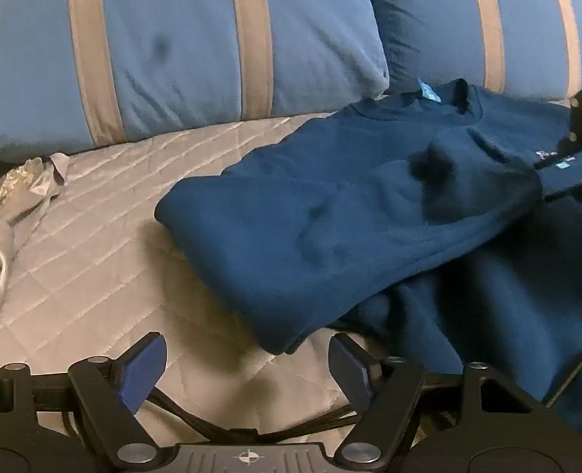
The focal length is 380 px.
Distance, the quilted grey bedspread at 109,231 to the navy sweatshirt at 333,219? -> 19.6 cm
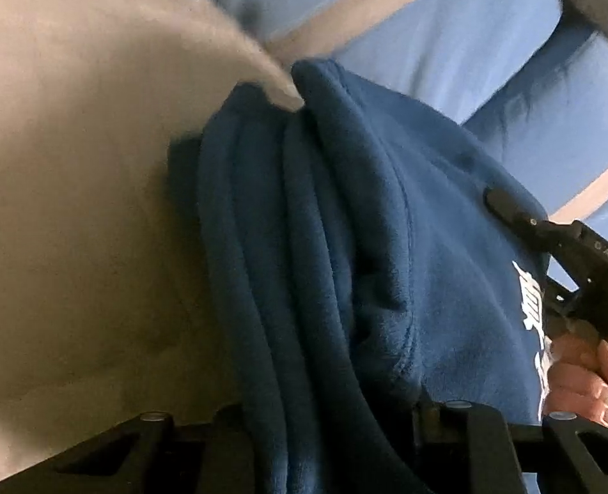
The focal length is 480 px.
Distance, the blue garment at 340,245 to the point at 559,13? -> 52.4 cm
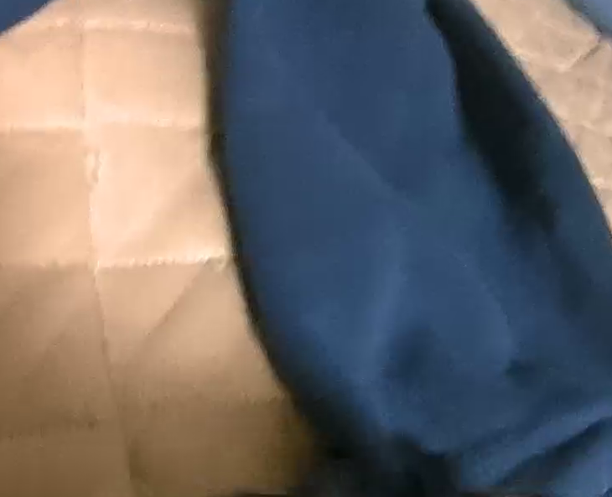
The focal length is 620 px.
Distance, the pale quilted cover at 58,250 to the point at 399,334? -> 9.7 cm
